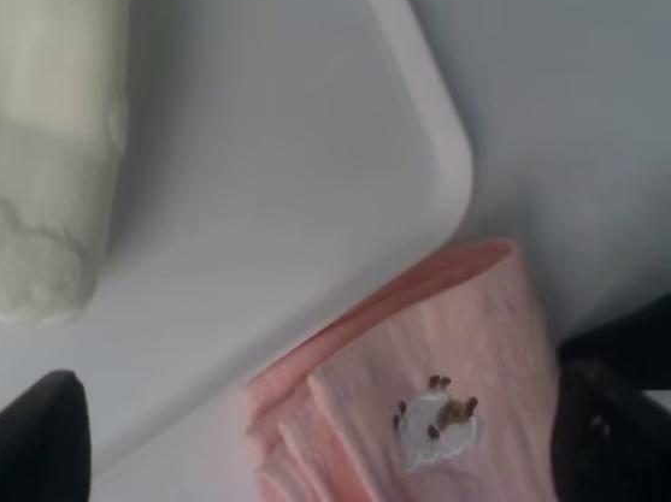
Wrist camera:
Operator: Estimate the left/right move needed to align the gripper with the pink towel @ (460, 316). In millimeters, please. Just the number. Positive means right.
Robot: +62
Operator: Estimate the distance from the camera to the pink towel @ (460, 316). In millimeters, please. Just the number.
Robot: 279
